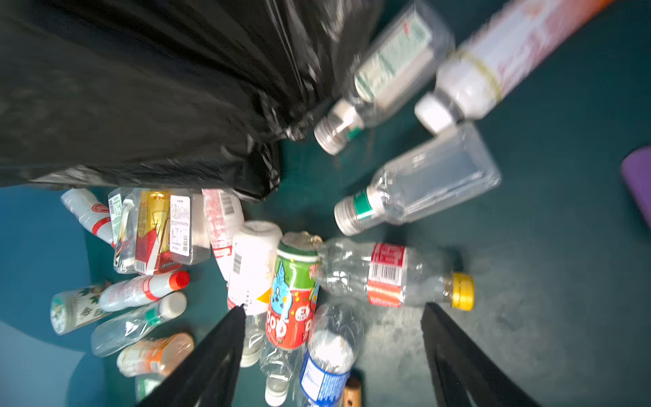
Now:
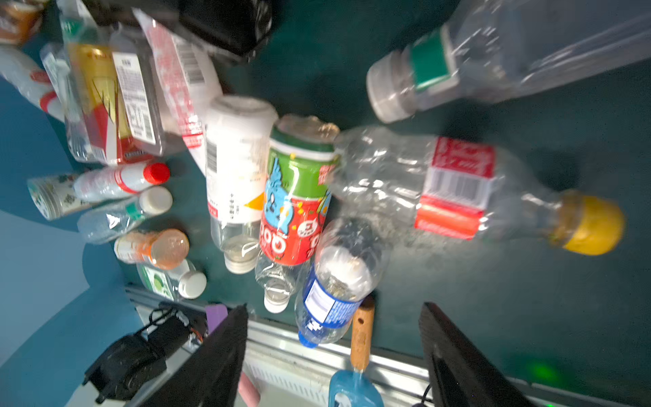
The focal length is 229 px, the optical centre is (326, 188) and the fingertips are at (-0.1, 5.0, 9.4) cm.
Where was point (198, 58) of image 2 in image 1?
[232, 199]
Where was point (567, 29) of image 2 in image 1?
[416, 192]
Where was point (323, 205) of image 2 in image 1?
[313, 294]
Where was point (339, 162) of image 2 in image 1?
[321, 262]
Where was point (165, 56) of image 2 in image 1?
[212, 200]
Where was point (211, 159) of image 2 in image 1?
[236, 265]
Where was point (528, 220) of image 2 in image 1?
[428, 290]
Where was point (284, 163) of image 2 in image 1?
[286, 265]
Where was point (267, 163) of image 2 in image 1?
[274, 266]
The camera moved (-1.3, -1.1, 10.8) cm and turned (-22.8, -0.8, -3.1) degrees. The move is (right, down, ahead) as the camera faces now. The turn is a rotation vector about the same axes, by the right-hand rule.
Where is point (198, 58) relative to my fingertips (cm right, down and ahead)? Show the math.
Match in image 1: (232, 199)
Lens distortion: small, but non-square pixels can throw off triangulation
Depth: about 22.0 cm
Right of the camera: about -12.3 cm
Down from the camera: about -11.7 cm
From the fingertips = (right, down, depth) - fingertips = (-12.3, -11.7, 22.0) - (-0.1, 5.0, 9.4) = (-12.2, -16.7, 12.6) cm
Between the fingers? no
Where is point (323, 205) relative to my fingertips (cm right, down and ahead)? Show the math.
Match in image 1: (313, 294)
Lens distortion: small, but non-square pixels can throw off triangulation
Depth: about 20.0 cm
Right of the camera = (x - centre x) * depth / focal length = (323 - 326) * 20.0 / 229 = -0.3 cm
Down from the camera = (y - centre y) * depth / focal length = (205 - 188) * 20.0 / 229 = 1.5 cm
From the fingertips = (right, down, depth) - fingertips = (-0.3, 1.5, 20.0) - (-0.1, 5.0, 9.4) = (-0.2, -3.5, 10.6) cm
Between the fingers? no
